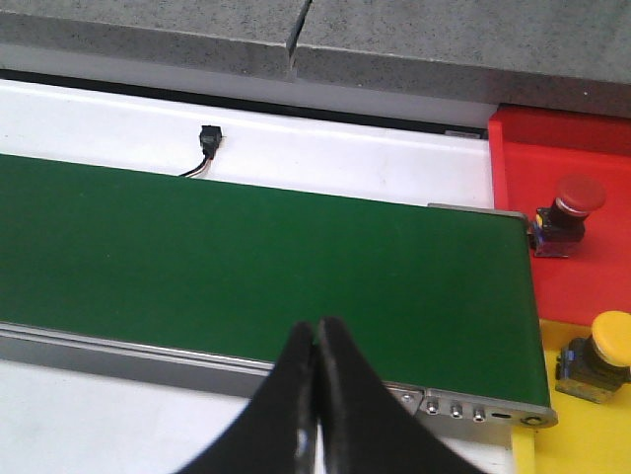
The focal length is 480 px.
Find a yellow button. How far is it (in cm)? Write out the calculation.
Location: (612, 325)
Opposite edges: (611, 311), (611, 363)
Size in the image = 363 - 311 = 52 px
True size ≈ 3.4 cm
Depth = focal length × true size / size in the image = 480 × 3.4 / 52 = 31.4 cm
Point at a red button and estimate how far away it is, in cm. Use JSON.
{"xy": [582, 193], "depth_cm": 37.8}
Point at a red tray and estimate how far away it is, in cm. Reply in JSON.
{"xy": [539, 145], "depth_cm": 51.3}
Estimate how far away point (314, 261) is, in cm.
34.8
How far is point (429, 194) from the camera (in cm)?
48.0
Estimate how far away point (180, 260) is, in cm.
34.8
